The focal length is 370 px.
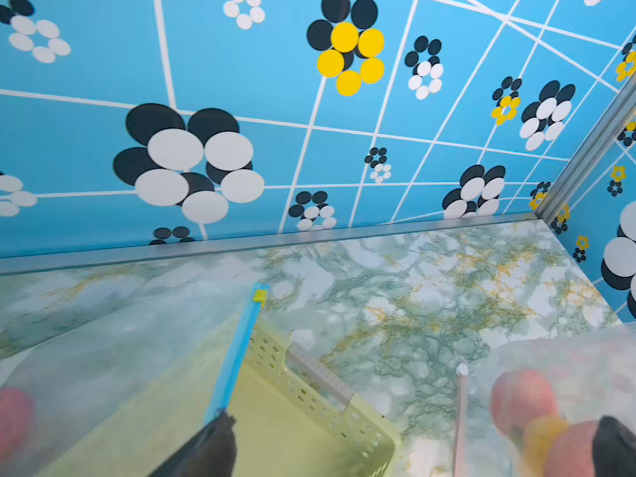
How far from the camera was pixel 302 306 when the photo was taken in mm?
534

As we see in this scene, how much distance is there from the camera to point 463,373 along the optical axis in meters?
0.496

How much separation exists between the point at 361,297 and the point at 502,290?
0.268 metres

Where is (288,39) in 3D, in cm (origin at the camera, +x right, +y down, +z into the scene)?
(-2.8, -20.6, 42.0)

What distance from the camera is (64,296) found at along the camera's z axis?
499 millimetres

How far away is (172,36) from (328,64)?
0.525 feet

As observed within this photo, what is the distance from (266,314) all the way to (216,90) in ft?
0.858

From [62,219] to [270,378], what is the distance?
305 millimetres

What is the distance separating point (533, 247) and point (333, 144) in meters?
0.486

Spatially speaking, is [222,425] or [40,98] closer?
[222,425]

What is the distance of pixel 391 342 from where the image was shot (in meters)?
0.514

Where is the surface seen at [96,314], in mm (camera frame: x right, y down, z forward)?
(-237, 79, 489)

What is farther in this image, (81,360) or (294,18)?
(81,360)

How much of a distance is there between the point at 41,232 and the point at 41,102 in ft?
0.546

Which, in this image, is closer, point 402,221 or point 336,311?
point 336,311

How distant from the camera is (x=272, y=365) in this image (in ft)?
1.398

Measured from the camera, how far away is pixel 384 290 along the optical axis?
1.870 ft

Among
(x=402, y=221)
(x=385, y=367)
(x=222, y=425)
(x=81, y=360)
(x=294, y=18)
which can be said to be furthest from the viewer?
(x=402, y=221)

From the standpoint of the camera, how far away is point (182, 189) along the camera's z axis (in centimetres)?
53.0

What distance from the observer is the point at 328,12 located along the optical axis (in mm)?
407

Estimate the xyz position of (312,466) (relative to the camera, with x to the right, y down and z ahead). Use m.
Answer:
(-0.001, 0.225, 0.409)

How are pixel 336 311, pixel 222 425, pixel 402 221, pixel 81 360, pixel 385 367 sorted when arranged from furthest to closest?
pixel 402 221 > pixel 336 311 > pixel 385 367 > pixel 81 360 > pixel 222 425

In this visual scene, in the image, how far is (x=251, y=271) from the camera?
0.557 m
